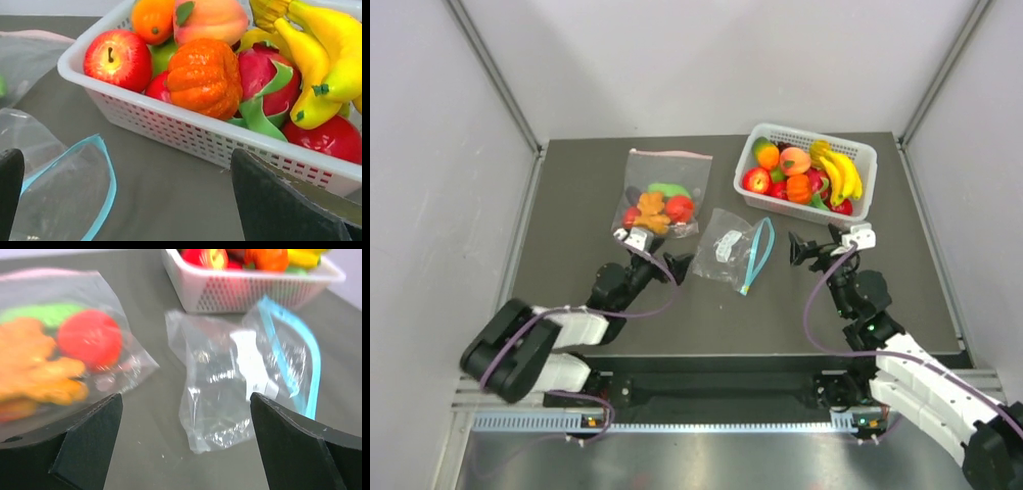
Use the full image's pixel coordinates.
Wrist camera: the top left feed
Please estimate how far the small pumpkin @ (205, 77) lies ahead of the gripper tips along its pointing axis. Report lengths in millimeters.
Approximately 133 millimeters.
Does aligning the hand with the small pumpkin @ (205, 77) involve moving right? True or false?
True.
